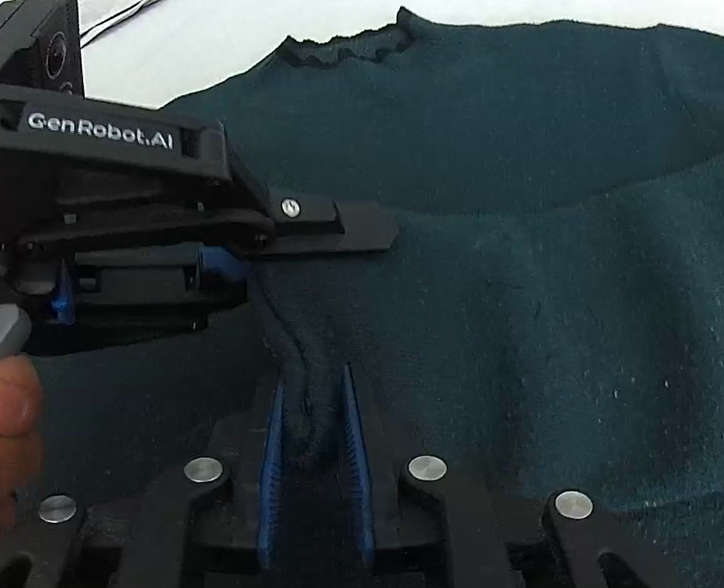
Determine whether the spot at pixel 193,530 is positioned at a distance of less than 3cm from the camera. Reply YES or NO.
NO
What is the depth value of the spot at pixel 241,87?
31.8cm
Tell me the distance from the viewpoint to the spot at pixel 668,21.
23.7cm
